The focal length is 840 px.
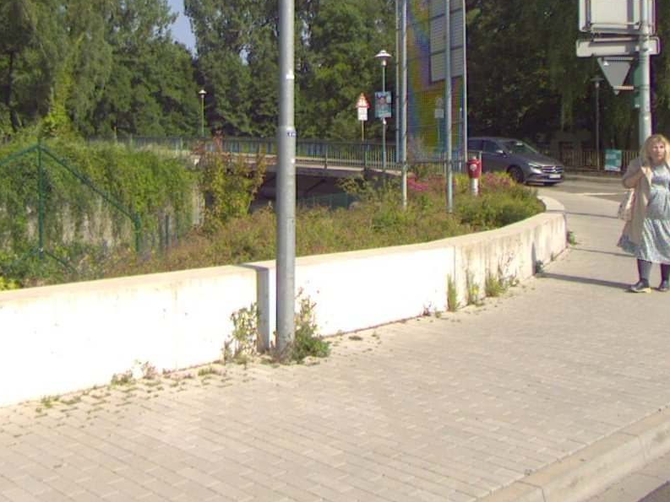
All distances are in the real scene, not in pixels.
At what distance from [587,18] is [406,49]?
21.5 feet

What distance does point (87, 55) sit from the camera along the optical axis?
4720 centimetres

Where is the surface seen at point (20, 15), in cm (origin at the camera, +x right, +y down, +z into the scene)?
(-1770, -1275, 4436)

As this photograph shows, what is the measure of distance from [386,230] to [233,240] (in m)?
2.16

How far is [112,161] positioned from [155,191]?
3.33 meters

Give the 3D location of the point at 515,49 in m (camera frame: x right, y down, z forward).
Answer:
(9.07, -10.02, 44.34)

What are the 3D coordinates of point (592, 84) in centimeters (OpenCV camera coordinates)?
(1295, -834, 4533)

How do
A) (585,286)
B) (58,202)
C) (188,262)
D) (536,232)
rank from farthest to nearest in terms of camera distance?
(58,202)
(536,232)
(585,286)
(188,262)

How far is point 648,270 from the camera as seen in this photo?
960 cm

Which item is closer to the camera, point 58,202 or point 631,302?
point 631,302

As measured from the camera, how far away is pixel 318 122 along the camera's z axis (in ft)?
235

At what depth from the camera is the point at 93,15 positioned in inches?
1843

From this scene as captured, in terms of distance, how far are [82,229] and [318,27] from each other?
155 feet

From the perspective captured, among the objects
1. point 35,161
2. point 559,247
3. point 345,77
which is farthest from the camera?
point 345,77

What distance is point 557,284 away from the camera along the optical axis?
371 inches

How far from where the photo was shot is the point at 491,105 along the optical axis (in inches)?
1834

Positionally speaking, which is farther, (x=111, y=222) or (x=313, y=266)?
(x=111, y=222)

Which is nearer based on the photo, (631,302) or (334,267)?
(334,267)

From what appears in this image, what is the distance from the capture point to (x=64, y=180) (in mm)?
25524

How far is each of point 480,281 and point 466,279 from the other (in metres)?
0.21

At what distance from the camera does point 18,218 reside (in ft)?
79.4

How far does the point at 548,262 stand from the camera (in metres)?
10.9

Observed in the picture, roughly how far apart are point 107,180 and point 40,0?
22.7 meters
